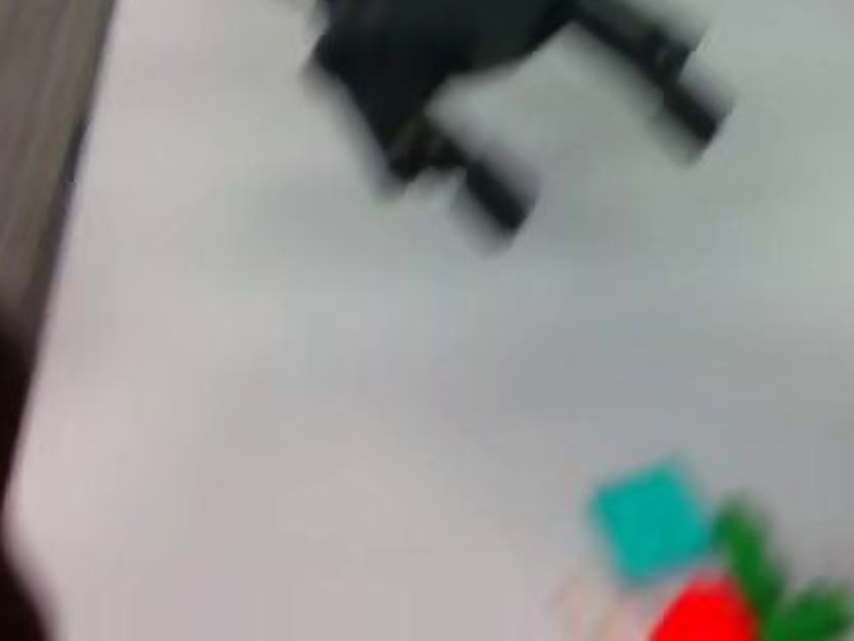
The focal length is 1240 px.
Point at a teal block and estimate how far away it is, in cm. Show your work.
Location: (650, 521)
Endpoints: (606, 546), (700, 499)
Size in pixels = sqrt((700 - 606)^2 + (546 - 499)^2) = 105 px
Physical size: about 3.3 cm
Depth = focal length * physical size / size in pixels = 1240 * 3.3 / 105 = 39.0 cm
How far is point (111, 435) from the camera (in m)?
0.426
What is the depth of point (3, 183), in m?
1.476
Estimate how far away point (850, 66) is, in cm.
55.0
